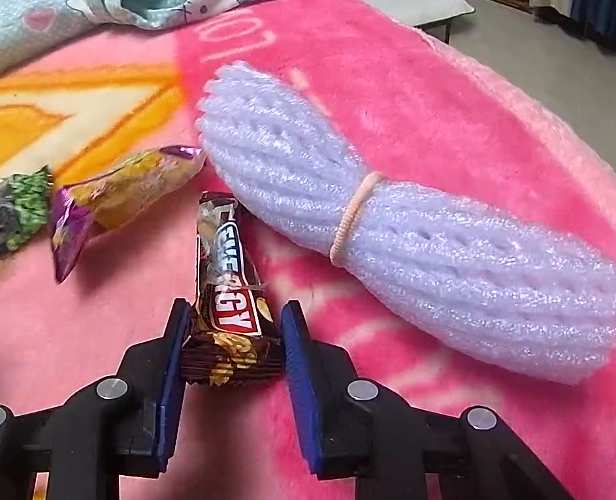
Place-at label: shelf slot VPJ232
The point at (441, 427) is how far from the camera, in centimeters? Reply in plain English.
About 7.5 cm from the camera.
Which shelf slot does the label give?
The label gives shelf slot VPJ232.
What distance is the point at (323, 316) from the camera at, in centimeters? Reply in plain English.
Roughly 12.7 cm.
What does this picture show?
A black two-jawed gripper is positioned around a brown wrapped bar on a pink blanket, with other wrapped items and a bundle of white foam netting nearby.
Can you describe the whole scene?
A soft, mostly pink blanket with a yellow and orange design on one side fills most of the view. On it lie a brown wrapped bar, a shiny yellow and purple wrapper, a green and black item at the left edge, and a pale foam net held by a band. The two black jaws of a gripper reach in from the bottom, and a bit of floor shows in the background.
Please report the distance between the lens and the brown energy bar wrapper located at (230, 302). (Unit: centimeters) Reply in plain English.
It's 11.2 cm away.
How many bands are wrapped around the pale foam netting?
There is one band around the foam netting.
